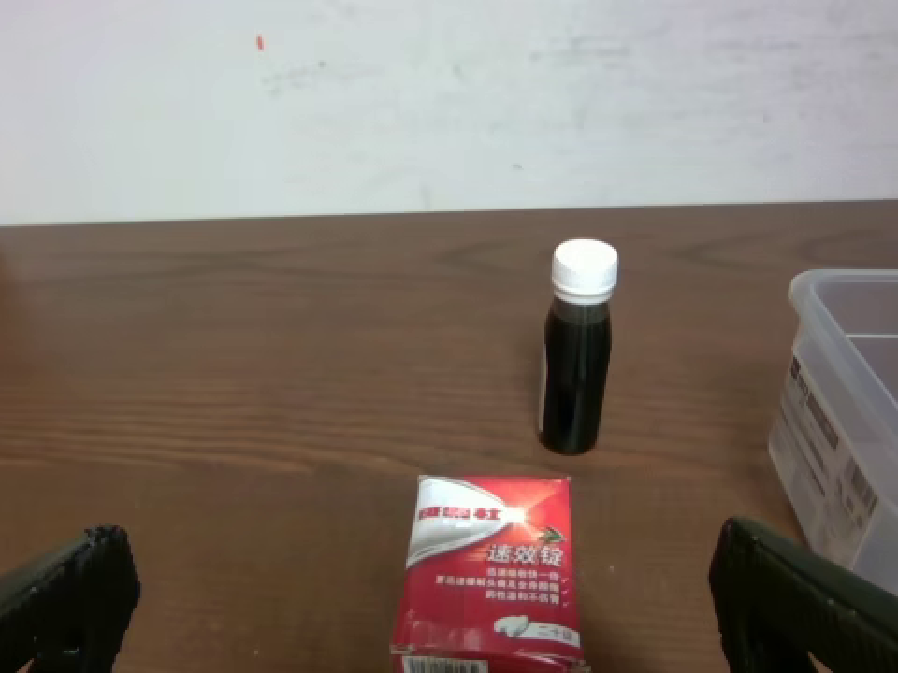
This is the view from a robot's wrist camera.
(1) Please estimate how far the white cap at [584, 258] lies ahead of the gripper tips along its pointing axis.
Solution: 7.8 inches
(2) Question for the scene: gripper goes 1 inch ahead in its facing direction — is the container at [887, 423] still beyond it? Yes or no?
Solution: Yes
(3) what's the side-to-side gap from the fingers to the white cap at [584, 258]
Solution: Right: 3.2 inches
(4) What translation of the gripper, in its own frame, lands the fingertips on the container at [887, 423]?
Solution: Right: 6.2 inches, then down: 1.6 inches, then forward: 3.7 inches
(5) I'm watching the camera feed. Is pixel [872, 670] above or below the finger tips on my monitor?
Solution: Below
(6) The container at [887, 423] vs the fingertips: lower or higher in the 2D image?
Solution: Higher
